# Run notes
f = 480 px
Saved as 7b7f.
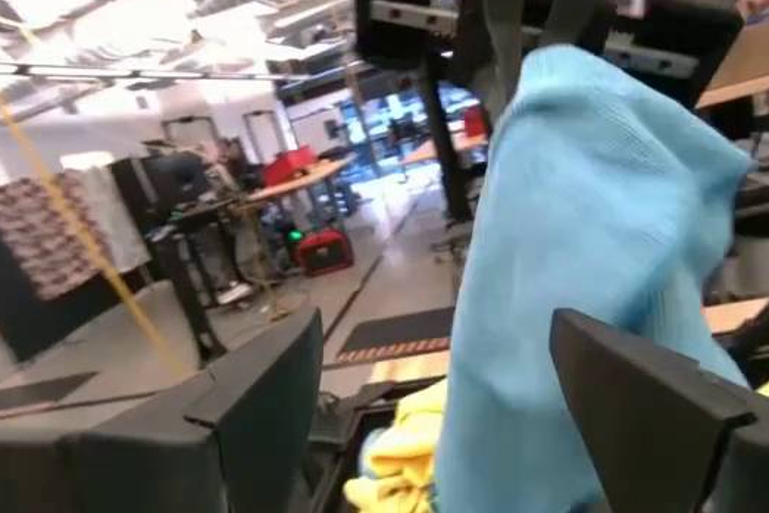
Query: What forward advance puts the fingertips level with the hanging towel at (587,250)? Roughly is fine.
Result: ~3 cm
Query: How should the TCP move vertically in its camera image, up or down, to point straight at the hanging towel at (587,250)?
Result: up
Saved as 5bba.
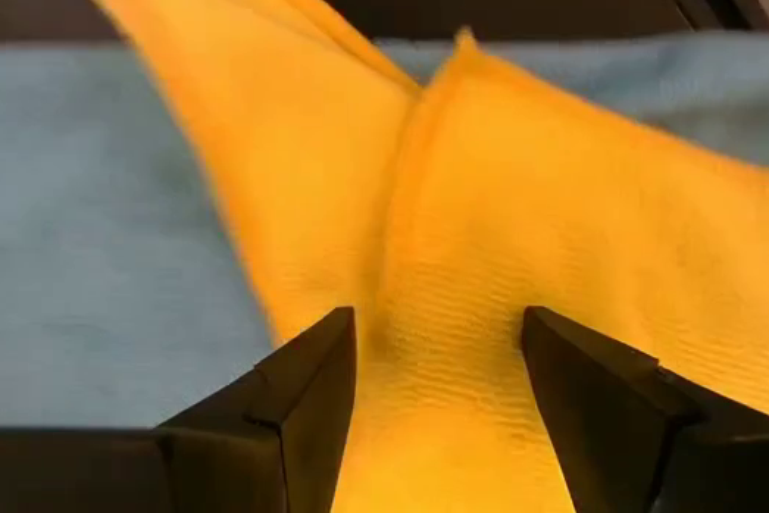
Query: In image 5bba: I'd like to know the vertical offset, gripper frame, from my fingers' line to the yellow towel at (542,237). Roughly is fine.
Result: 2 cm up
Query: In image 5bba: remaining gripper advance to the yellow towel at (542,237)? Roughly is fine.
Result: ~1 cm
